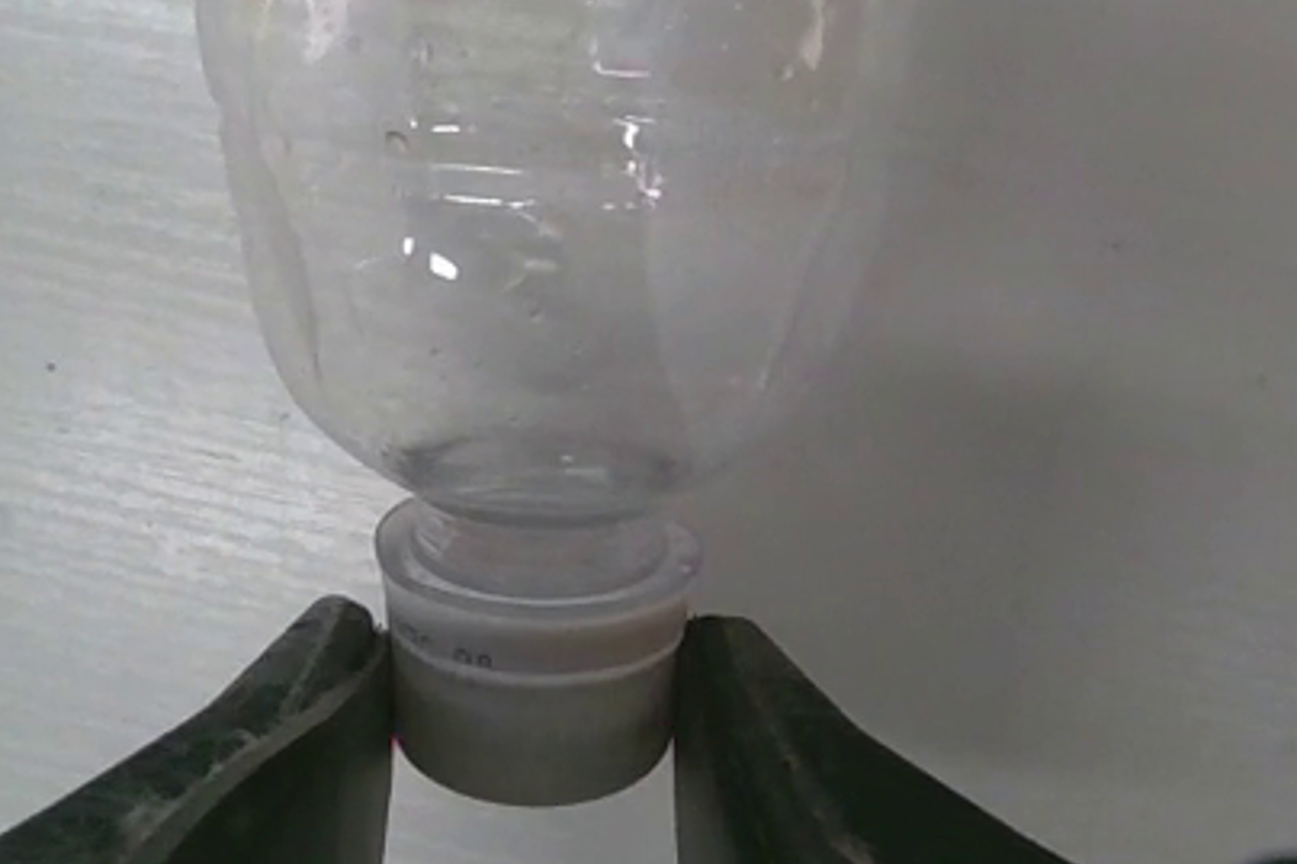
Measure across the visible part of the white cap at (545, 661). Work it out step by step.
Actual span ~ 2.7 cm
Edges: (392, 647), (674, 674)
Apparent span = sqrt((674 - 392)**2 + (674 - 647)**2) = 283 px
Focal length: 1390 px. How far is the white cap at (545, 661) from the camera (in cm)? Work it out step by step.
Distance from the camera = focal length * actual span / apparent span = 1390 * 2.7 / 283 = 13.3 cm
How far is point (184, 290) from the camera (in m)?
0.169
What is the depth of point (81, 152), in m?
0.166
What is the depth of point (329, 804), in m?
0.107
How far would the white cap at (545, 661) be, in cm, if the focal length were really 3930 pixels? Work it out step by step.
Distance from the camera = focal length * actual span / apparent span = 3930 * 2.7 / 283 = 37.5 cm
